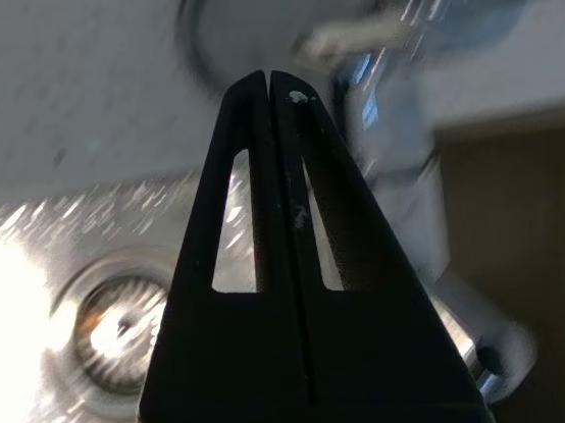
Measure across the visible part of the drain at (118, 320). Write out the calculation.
Real size: about 7.1 cm
Edges: (99, 387), (131, 276)
Size in pixels = sqrt((131 - 99)^2 + (387 - 276)^2) = 116 px
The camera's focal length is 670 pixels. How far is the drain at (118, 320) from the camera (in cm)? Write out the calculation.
Distance = focal length * real size / size in pixels = 670 * 7.1 / 116 = 41.0 cm
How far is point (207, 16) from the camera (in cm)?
22.8
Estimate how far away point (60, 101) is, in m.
0.203
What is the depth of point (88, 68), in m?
0.207
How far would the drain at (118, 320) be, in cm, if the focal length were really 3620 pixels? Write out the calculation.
Distance = focal length * real size / size in pixels = 3620 * 7.1 / 116 = 221.6 cm
